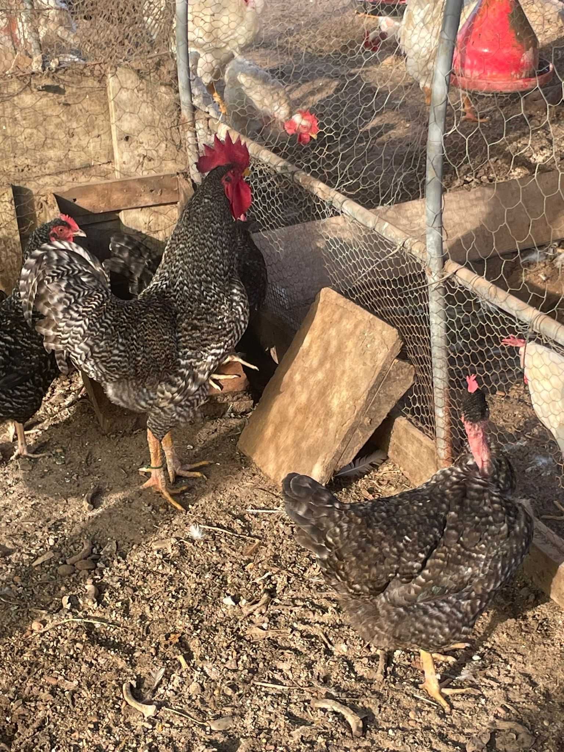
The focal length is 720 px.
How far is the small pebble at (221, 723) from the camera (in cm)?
293.2
